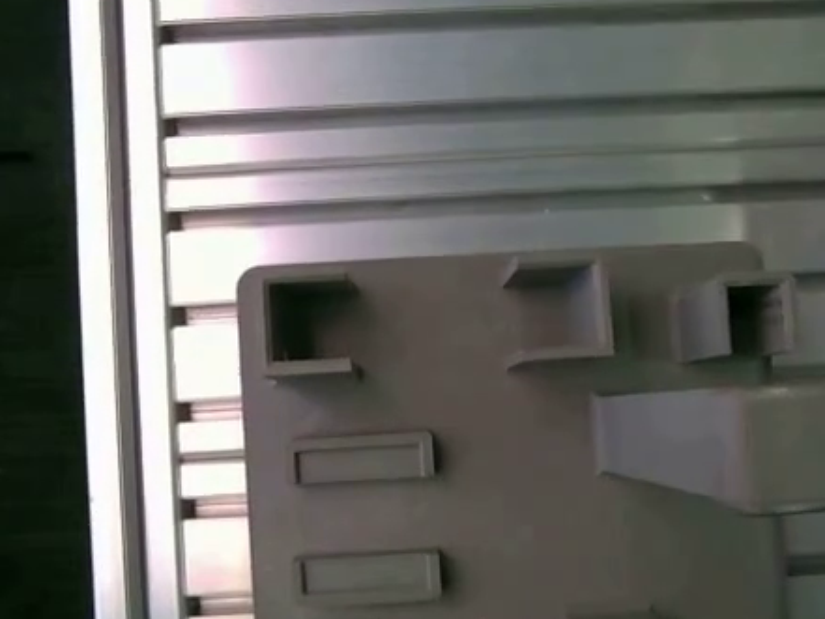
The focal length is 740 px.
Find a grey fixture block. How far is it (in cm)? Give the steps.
Position in the image: (764, 449)
Opposite edges: (720, 387), (725, 503)
Apparent size = √((725 − 720)² + (503 − 387)²) = 116 px
Real size ≈ 2.6 cm
Distance = focal length × real size ÷ apparent size = 740 × 2.6 ÷ 116 = 16.6 cm
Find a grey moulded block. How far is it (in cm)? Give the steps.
Position in the image: (736, 315)
Opposite edges: (672, 320), (793, 312)
Apparent size = √((793 − 672)² + (320 − 312)²) = 121 px
Real size ≈ 4.6 cm
Distance = focal length × real size ÷ apparent size = 740 × 4.6 ÷ 121 = 28.1 cm
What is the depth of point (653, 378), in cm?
30.2
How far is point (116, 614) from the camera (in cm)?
30.0
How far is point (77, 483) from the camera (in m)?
1.114
